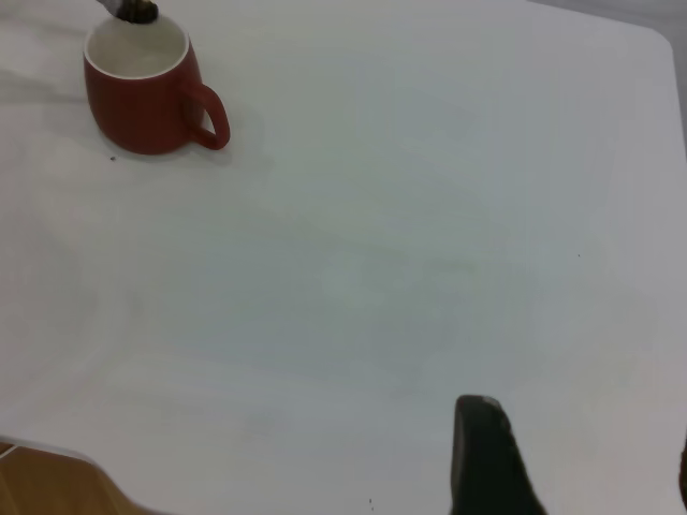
> gripper aperture needed for the red cup (millimetres)? Format: JSON
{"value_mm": 91}
